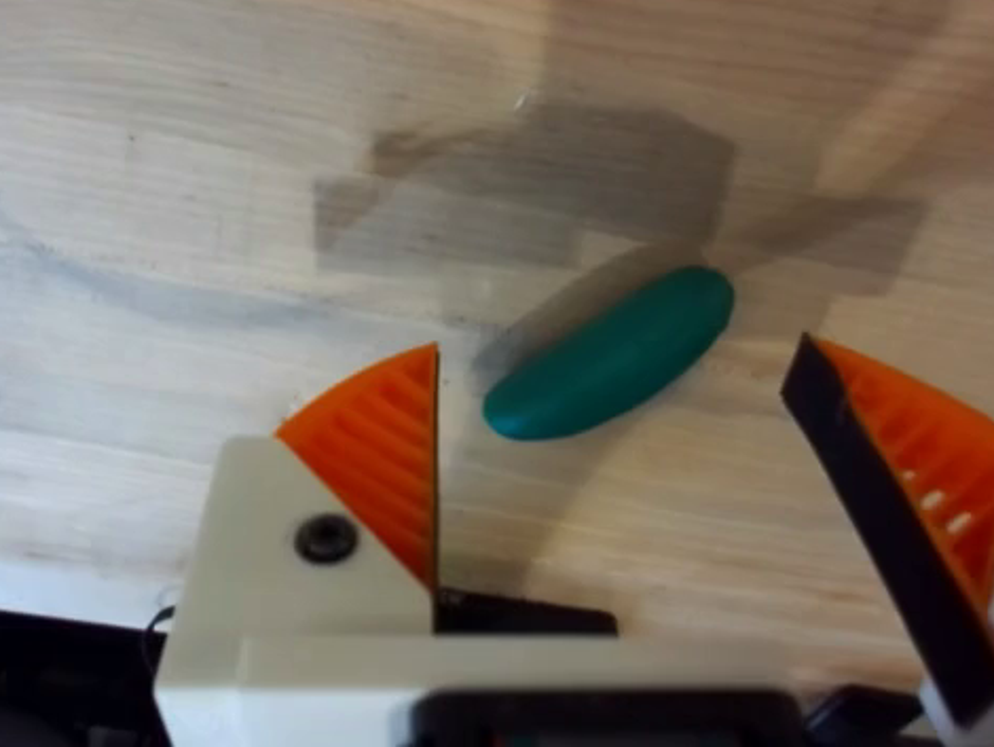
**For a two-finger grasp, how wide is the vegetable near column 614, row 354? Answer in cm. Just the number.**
3.2

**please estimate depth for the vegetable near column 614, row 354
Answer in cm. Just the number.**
24.4

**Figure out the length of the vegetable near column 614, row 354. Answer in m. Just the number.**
0.086

